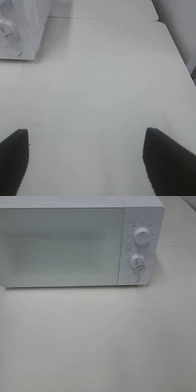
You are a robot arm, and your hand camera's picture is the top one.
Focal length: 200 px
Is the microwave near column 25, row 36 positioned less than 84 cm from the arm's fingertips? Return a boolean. True
